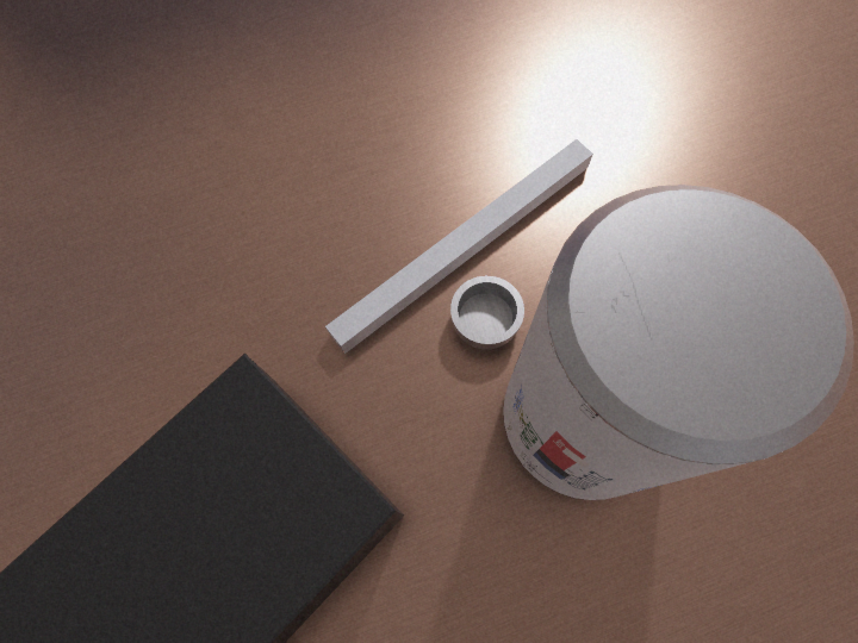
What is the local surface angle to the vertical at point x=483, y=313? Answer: 90°
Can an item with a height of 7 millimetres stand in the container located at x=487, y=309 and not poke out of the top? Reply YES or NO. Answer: YES
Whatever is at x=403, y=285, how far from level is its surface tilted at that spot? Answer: 0°
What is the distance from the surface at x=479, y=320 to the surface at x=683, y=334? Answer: 133 millimetres
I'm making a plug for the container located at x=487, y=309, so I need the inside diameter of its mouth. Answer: 25 millimetres
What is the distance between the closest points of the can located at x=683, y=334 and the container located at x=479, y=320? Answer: 9 millimetres
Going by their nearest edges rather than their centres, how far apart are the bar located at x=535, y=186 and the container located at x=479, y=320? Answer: 12 millimetres
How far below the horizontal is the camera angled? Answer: 69°
